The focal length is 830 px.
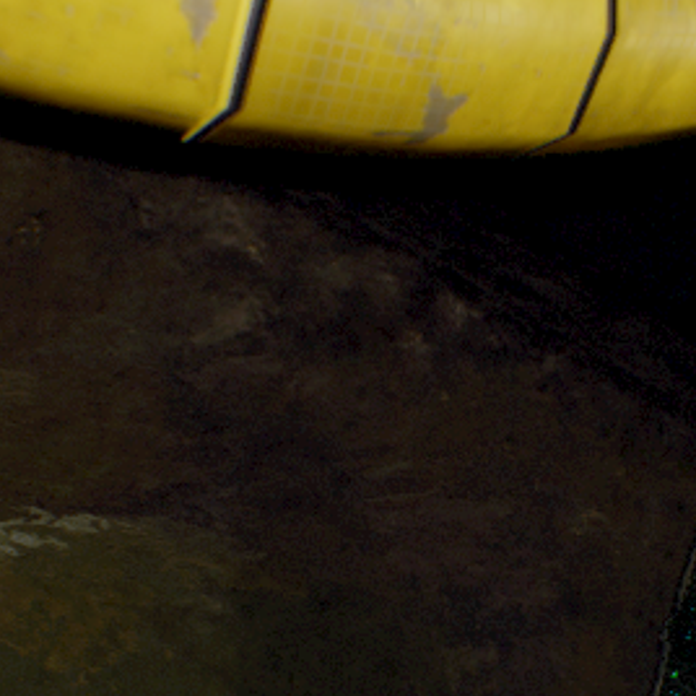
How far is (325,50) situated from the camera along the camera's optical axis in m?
1.03

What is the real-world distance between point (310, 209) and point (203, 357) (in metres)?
0.34

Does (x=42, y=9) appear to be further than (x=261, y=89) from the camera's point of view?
No

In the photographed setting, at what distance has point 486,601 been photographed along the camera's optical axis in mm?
1393

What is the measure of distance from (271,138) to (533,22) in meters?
0.36

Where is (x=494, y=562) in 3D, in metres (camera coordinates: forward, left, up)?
(1.43, -0.26, -0.39)

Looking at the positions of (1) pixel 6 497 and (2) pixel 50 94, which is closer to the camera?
(2) pixel 50 94

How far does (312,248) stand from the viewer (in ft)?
5.17

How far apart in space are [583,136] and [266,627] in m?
0.89

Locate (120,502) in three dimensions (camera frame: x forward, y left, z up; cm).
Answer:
(134, 34, -25)

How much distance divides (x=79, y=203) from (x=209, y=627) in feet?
2.39

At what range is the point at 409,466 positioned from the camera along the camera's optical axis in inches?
58.1

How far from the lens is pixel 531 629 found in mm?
1386

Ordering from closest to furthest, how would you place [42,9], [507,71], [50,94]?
[42,9] < [50,94] < [507,71]

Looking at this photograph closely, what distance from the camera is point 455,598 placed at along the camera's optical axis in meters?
1.38

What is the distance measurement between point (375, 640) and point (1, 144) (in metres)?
1.00

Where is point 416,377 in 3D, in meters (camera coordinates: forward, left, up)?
(1.53, -0.13, -0.06)

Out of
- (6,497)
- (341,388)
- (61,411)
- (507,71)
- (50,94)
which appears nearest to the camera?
(50,94)

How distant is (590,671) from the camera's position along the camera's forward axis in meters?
1.37

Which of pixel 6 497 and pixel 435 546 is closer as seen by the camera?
pixel 6 497

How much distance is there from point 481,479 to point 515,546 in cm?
14

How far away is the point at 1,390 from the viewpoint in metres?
1.38

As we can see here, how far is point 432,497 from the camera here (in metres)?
1.46
